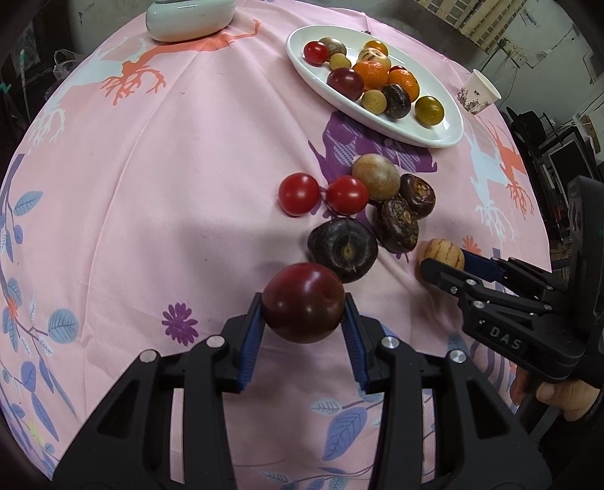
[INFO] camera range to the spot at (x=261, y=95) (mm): 189
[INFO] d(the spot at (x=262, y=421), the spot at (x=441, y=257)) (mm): 179
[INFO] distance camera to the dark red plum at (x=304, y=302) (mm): 96
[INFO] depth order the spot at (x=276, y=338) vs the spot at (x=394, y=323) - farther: spot at (x=394, y=323)
